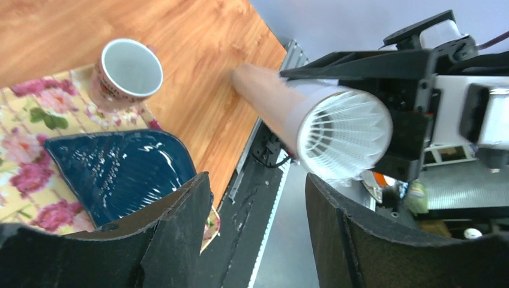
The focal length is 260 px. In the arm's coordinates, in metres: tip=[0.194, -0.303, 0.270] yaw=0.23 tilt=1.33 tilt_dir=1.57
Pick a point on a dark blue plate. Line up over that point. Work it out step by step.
Dark blue plate: pixel (124, 168)
Going straight down, the gripper lands at: (118, 210)
Gap right in the image ~ -0.008 m (as if seen from straight overhead; perspective puts the point's pixel right of the landing spot)
Gap up in the image ~ 0.050 m
Image right, in the arm's axes = (cos(yaw), sin(yaw)) = (cos(0.23), sin(0.23)) = (0.974, 0.228)
Image up, in the arm's axes = (-sin(yaw), cos(yaw)) = (-0.228, 0.974)
Move = gap right * image right + gap up * image up = -0.008 * (0.974, 0.228) + 0.050 * (-0.228, 0.974) = (-0.019, 0.047) m
Target = tip + move = (0.194, -0.303) + (-0.019, 0.047) = (0.175, -0.256) m
Length of the move = sqrt((-0.019)**2 + 0.047**2) = 0.051 m
Lined up to begin with (within 0.02 m)? 0.051 >= 0.02, so no
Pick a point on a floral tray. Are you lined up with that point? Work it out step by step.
Floral tray: pixel (48, 109)
Going straight down, the gripper lands at: (118, 210)
Gap right in the image ~ -0.096 m
Gap up in the image ~ 0.106 m
Image right, in the arm's axes = (cos(yaw), sin(yaw)) = (cos(0.23), sin(0.23)) = (0.974, 0.228)
Image up, in the arm's axes = (-sin(yaw), cos(yaw)) = (-0.228, 0.974)
Move = gap right * image right + gap up * image up = -0.096 * (0.974, 0.228) + 0.106 * (-0.228, 0.974) = (-0.118, 0.081) m
Target = tip + move = (0.194, -0.303) + (-0.118, 0.081) = (0.076, -0.222) m
Length of the move = sqrt((-0.118)**2 + 0.081**2) = 0.143 m
Lined up (within 0.02 m)? 0.143 >= 0.02, so no
